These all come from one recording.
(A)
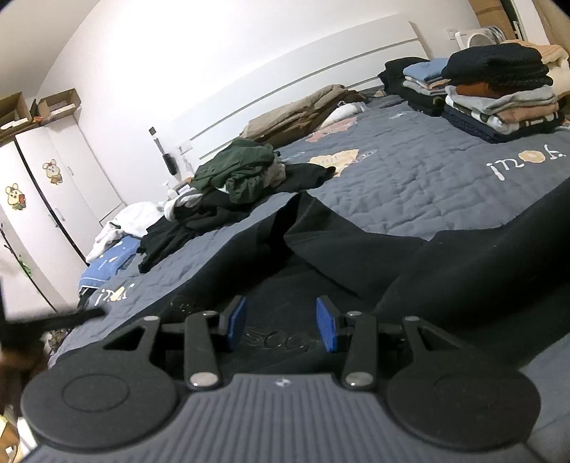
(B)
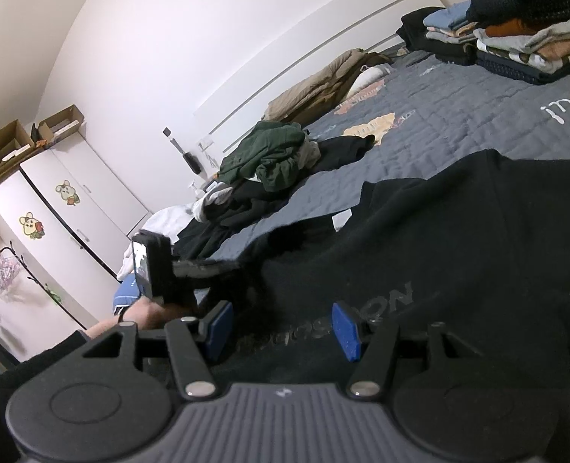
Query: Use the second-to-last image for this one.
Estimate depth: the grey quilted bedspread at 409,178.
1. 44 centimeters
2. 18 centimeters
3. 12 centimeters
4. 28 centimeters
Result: 1. 44 centimeters
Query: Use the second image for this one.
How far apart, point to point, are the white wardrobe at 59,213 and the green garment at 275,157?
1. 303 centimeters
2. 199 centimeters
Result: 2. 199 centimeters
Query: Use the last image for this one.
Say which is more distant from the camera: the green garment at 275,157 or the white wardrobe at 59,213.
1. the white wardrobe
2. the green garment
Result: 1. the white wardrobe
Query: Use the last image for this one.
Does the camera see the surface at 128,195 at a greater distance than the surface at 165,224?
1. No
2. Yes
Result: 2. Yes
